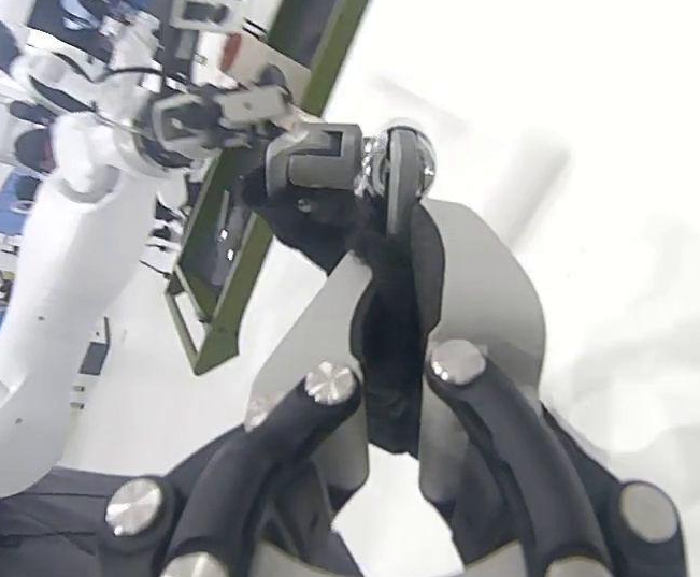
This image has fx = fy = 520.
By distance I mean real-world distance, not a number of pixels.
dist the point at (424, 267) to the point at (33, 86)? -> Looks like 101.5in.
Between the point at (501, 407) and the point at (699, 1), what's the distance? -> Close to 13.3in.
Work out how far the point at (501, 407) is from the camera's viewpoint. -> Roughly 3.0in from the viewpoint.
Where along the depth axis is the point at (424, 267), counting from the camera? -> Around 4.2in.
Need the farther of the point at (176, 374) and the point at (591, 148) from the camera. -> The point at (176, 374) is deeper.
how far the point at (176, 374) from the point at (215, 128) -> They're about 119.0in apart.
